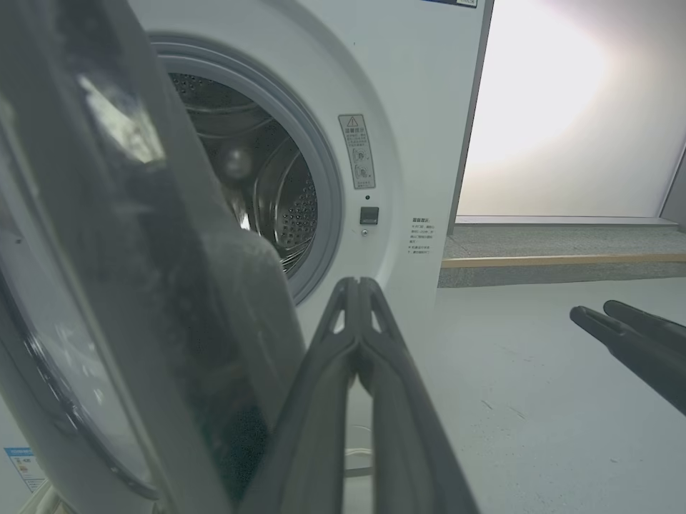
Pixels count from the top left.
Need depth of the surface at <402, 76> from the camera. Tell me briefly. Approximately 34.0 centimetres.
Depth estimate for the surface at <471, 406>, please. Tell me briefly. Roughly 75.3 centimetres from the viewpoint.
Is it the surface at <541, 363> or the surface at <518, 36> that's farther from the camera? Tell me briefly. Probably the surface at <518, 36>.
Tell me how far into the scene the surface at <477, 258> sits, measured from the camera. Tell me briefly. It's about 119.6 centimetres away.
How far away does the surface at <556, 312> sit from the point where this was shot? Tell me briefly. Roughly 110.0 centimetres.
the depth at the surface at <646, 162>? Tell me briefly. 144.1 centimetres from the camera.
Length of the straight line joining the surface at <556, 312> and the surface at <402, 76>? Tell me briefly. The distance is about 105.2 centimetres.
